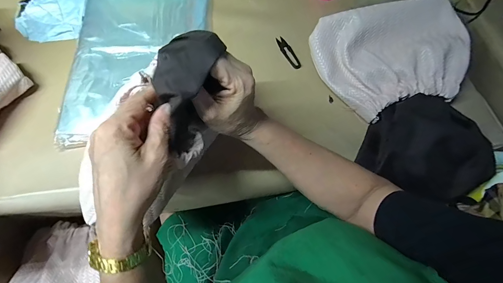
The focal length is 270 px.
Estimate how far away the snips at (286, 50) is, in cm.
60.4
